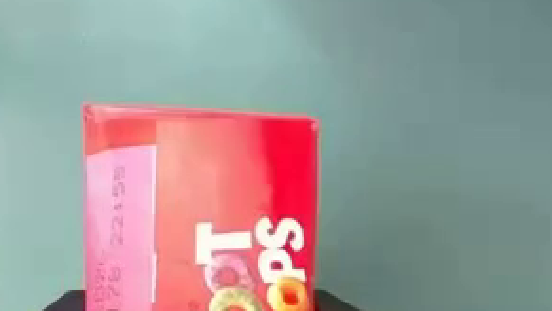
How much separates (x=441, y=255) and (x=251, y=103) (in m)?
0.101

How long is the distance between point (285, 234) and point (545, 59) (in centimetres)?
11.9

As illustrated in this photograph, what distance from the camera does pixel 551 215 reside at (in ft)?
0.558

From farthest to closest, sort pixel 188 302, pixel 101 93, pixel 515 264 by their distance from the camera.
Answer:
pixel 101 93
pixel 515 264
pixel 188 302

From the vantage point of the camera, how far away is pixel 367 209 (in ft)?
0.675

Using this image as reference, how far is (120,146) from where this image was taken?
93mm

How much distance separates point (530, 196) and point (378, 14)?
8.3 centimetres

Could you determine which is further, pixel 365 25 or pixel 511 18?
pixel 365 25

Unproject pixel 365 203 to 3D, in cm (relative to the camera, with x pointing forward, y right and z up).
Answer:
(20.7, 2.7, -1.6)

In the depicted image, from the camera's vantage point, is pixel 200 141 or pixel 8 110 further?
pixel 8 110

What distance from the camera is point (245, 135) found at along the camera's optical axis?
3.78 inches

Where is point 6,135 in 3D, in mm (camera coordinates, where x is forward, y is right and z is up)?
(390, -179, 15)

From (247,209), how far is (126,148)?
21 mm

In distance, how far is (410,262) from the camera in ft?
0.626

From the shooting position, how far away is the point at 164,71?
295 mm

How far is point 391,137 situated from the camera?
20.7 cm

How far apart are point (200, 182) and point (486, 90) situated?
0.123 metres

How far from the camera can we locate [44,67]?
37.3 cm

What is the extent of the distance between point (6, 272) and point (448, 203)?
0.891ft

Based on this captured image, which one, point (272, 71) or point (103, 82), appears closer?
point (272, 71)

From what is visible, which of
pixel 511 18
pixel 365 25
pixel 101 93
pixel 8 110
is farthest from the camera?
pixel 8 110

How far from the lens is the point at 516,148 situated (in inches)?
7.12

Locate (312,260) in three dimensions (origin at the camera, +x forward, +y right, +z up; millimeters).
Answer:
(97, 5, -16)
